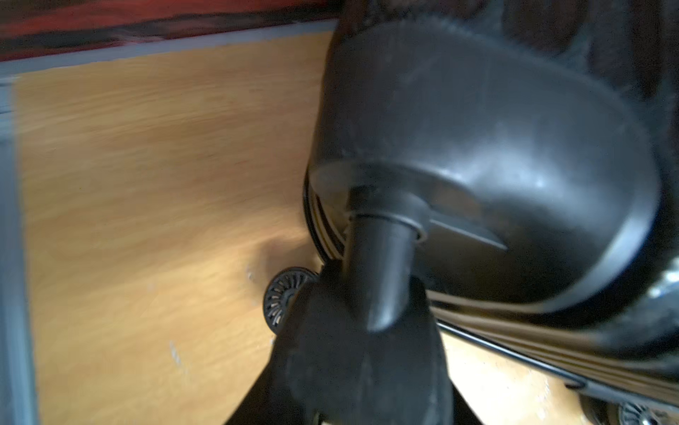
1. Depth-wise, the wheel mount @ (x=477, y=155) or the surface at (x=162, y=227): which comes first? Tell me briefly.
The nearer one is the wheel mount @ (x=477, y=155).
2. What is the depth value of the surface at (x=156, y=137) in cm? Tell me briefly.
24.9 centimetres or so.
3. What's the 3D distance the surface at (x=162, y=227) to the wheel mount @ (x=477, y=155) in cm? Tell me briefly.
About 27.2 centimetres.
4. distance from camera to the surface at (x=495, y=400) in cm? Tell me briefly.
Its depth is about 24.3 centimetres.
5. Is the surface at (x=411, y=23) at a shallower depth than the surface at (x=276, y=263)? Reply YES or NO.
YES
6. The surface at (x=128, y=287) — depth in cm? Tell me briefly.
Roughly 21.3 centimetres.
